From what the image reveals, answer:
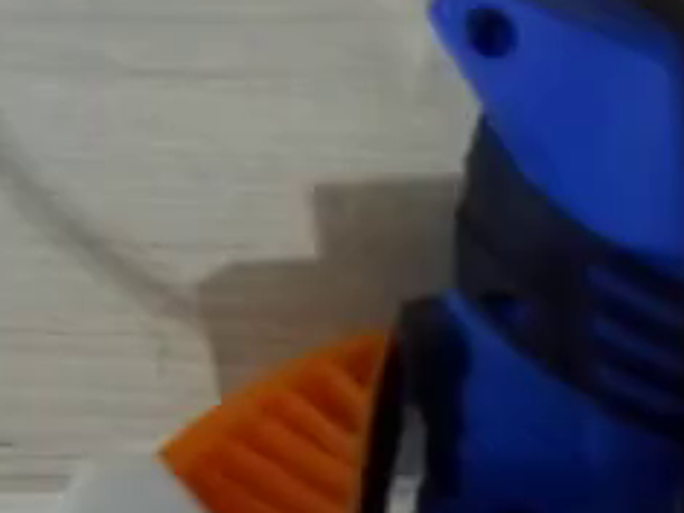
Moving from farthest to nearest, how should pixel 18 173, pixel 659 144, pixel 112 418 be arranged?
pixel 112 418 > pixel 18 173 > pixel 659 144

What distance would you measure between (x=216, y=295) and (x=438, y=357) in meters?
0.043

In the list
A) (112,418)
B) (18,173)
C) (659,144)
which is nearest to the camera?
(659,144)

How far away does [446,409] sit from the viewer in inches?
7.31

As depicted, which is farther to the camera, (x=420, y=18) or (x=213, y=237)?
(x=213, y=237)

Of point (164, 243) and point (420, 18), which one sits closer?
point (420, 18)

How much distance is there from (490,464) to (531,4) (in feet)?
0.256

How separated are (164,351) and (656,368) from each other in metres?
0.093

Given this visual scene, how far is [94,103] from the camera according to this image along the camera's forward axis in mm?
183

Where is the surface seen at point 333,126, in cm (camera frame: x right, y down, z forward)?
(-0.1, -2.1, 18.0)

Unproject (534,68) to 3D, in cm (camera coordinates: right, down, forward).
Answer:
(3.0, -2.9, 16.4)

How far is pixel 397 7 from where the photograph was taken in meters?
0.168

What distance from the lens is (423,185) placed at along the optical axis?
0.184 meters

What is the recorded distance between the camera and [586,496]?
7.05 inches

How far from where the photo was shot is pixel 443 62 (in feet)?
0.563

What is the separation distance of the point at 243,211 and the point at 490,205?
0.044 metres

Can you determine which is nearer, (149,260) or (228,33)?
(228,33)

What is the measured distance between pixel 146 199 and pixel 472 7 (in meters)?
0.065

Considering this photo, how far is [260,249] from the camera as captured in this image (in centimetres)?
19.4

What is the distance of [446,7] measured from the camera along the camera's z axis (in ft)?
0.554

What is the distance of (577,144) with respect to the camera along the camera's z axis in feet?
0.540

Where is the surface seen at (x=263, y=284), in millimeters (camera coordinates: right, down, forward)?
(-14, 5, 198)
